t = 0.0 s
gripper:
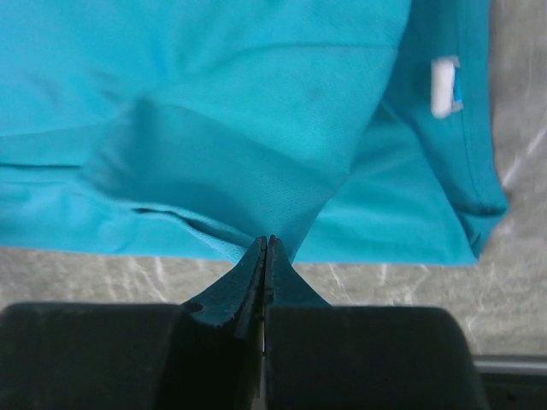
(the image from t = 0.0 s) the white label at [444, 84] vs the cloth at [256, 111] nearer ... the white label
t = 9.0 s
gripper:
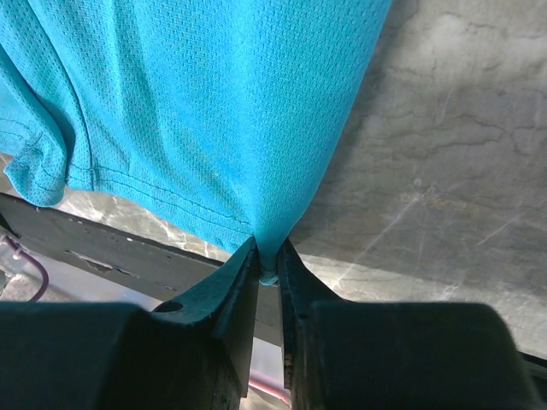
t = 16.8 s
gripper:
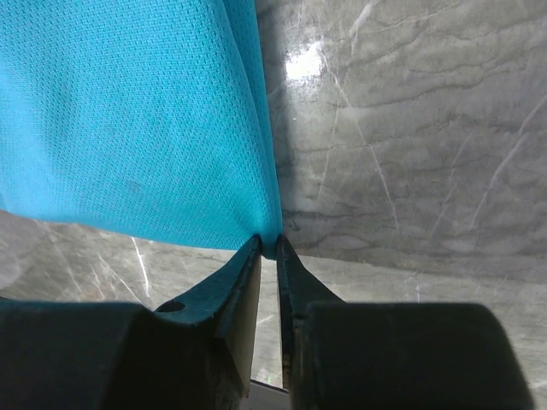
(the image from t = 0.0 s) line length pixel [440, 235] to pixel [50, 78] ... 313 mm
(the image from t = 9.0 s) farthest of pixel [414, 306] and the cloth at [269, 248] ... the cloth at [269, 248]
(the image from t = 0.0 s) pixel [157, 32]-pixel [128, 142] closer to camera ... pixel [157, 32]
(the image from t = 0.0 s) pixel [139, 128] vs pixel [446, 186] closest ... pixel [446, 186]
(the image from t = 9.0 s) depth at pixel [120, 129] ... 118 mm
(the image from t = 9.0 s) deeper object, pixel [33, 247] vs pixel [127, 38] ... pixel [33, 247]
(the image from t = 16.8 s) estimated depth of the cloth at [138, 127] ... 118 mm
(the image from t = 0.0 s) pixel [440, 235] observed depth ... 213 mm
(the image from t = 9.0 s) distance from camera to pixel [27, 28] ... 100 mm
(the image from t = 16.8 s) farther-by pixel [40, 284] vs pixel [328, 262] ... 192 mm
